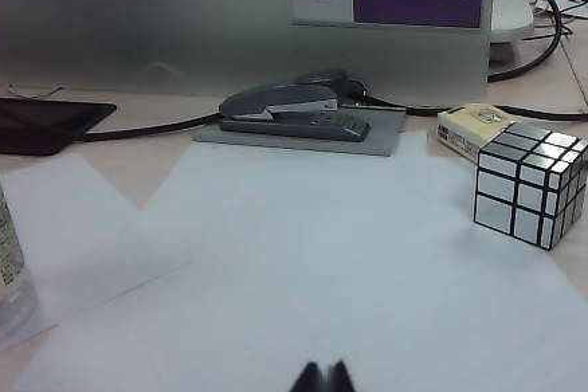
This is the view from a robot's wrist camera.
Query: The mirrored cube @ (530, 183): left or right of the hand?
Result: right
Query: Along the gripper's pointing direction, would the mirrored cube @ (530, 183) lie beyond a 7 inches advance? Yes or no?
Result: yes
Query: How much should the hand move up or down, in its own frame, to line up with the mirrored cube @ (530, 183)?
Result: down by 5.8 inches
